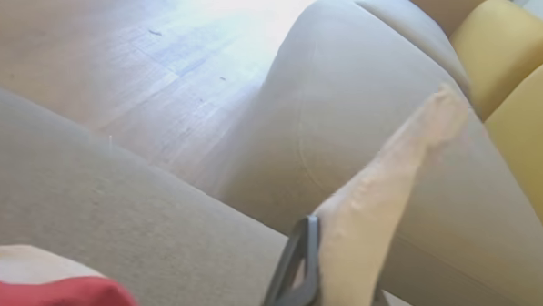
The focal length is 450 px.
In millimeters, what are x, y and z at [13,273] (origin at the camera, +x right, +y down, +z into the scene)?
(-78, 37, 139)

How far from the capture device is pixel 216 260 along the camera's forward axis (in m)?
0.28

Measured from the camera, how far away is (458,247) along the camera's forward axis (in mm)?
542

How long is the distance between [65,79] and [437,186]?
817mm

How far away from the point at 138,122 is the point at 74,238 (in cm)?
82.0

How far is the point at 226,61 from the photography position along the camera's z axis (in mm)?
1513

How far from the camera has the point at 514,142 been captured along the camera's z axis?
1.24 m

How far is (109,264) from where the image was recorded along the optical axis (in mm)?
235

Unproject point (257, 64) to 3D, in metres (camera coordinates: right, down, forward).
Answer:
(-0.043, -0.311, 1.622)

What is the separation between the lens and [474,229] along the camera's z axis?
58.0 centimetres

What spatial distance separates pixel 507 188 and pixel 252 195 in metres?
0.55

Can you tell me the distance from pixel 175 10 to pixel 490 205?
1270mm

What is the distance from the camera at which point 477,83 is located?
173.5 centimetres

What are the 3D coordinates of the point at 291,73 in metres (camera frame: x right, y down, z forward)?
(0.037, -0.139, 0.797)

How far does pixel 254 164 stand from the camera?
1.893 feet

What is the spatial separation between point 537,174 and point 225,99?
86.0cm

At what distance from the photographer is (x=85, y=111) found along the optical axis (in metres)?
0.97
